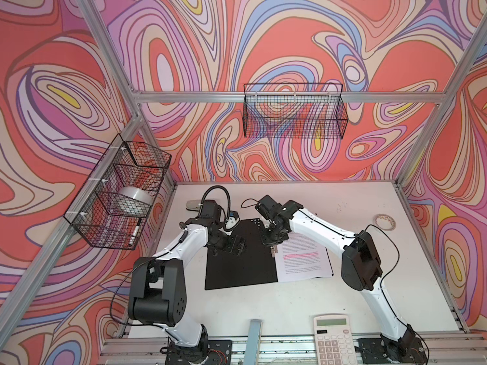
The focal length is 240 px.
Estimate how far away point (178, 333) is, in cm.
54.3
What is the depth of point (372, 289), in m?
0.592
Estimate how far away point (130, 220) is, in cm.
77.5
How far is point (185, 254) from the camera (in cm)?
53.7
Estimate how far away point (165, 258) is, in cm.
48.9
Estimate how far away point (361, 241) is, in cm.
61.0
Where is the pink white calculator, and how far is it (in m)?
(336, 348), 0.737 m
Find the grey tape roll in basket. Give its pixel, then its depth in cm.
(145, 198), 75.0 cm
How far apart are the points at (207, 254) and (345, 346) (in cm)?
57.9
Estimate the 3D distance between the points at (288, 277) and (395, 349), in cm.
39.6
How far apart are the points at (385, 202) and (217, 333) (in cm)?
93.1
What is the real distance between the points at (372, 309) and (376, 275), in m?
0.106
